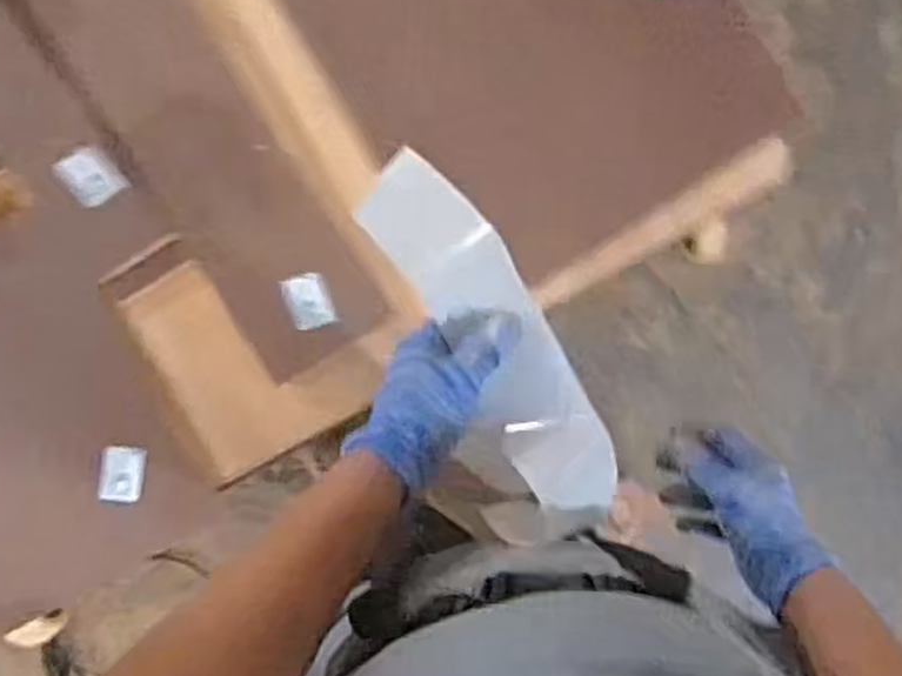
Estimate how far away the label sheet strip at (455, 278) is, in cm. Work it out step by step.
Endpoints: (384, 166), (577, 524)
True size ≈ 24.2 cm
Apparent size = √((577 − 384)² + (524 − 166)²) = 407 px
Focal length ≈ 920 px
Depth = focal length × true size / apparent size = 920 × 24.2 / 407 = 54.7 cm
